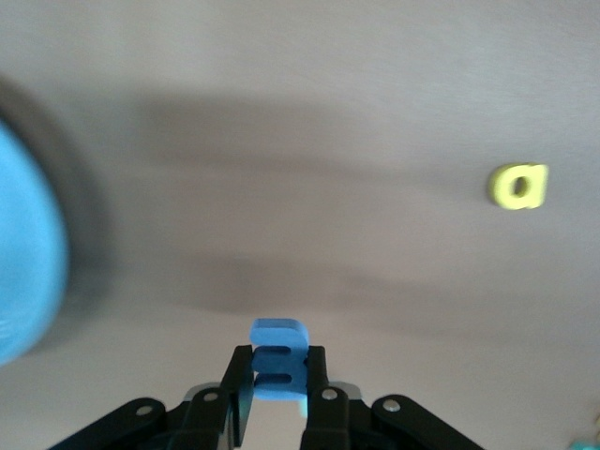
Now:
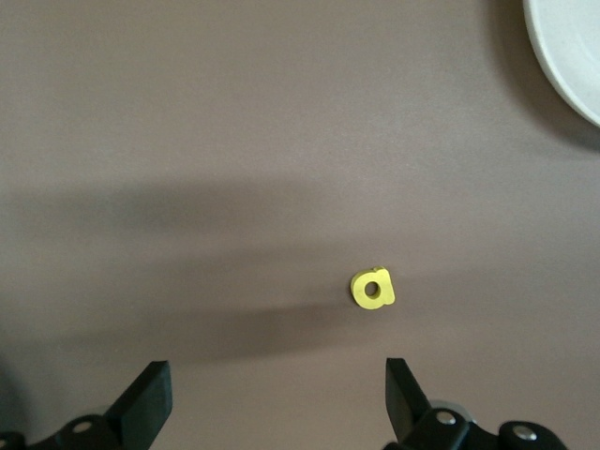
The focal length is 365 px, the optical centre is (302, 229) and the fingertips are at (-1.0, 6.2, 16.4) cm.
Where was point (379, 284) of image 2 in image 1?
[531, 180]
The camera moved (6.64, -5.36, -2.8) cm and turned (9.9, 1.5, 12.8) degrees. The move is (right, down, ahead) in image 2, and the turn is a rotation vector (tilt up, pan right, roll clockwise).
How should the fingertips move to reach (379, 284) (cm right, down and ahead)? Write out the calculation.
In image 1: (531, 180)
Lens distortion: small
With the camera's turn undone = (531, 180) rotated by (-9.9, -1.5, -12.8) degrees = (505, 196)
Shift in x = 505 − 379 = 126 px
Pixels from centre = 505 − 302 = 203 px
Depth = (focal length × move right − pixels from centre × move ahead) ÷ shift = (365 × 6.64 − 203 × (-2.8)) ÷ 126 = (2423.6 − (-568.4)) ÷ 126 = 2992 ÷ 126 = 23.7 cm
Right of the camera = (x − centre x) × depth ÷ focal length = (379 − 302) × 23.7 ÷ 365 = 5.0 cm
Down from the camera = (y − centre y) × depth ÷ focal length = (284 − 229) × 23.7 ÷ 365 = 3.6 cm
Offset = (right, down, depth) − fingertips = (5.0, 3.6, 23.7) − (-1.0, 6.2, 16.4) = (6.0, -2.6, 7.3) cm
If I closed now, would that point be between the fingertips? no
